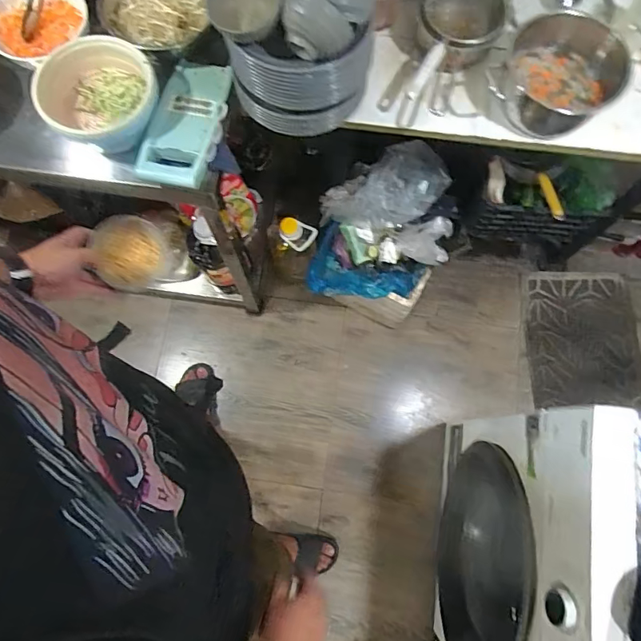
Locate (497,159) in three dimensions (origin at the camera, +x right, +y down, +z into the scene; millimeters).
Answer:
(447, -406, 1161)

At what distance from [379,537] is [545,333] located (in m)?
0.927

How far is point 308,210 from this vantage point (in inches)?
67.00

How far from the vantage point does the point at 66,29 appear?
88.0 cm

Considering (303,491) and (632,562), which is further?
(303,491)

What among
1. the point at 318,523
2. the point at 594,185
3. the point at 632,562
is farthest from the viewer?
the point at 318,523

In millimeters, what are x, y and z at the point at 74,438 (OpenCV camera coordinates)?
(-139, 67, 261)

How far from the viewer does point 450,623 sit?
3.374 ft

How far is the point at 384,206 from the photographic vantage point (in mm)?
1228

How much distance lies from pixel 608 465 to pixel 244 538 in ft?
1.746

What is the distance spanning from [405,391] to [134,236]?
1.113 m

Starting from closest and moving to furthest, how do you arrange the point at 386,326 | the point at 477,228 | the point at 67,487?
the point at 67,487, the point at 477,228, the point at 386,326

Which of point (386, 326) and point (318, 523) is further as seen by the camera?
point (386, 326)

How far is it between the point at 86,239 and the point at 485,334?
53.03 inches

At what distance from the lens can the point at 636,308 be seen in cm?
173.0

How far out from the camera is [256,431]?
157.3 cm

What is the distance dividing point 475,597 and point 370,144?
1302 millimetres

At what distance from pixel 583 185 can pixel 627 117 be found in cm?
26.9

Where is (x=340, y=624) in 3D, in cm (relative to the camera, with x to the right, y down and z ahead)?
(6.2, 96.3, 145.7)

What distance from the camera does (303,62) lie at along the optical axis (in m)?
0.712

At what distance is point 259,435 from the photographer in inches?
61.83

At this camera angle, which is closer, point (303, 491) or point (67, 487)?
point (67, 487)

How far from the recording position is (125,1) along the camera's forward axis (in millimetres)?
892
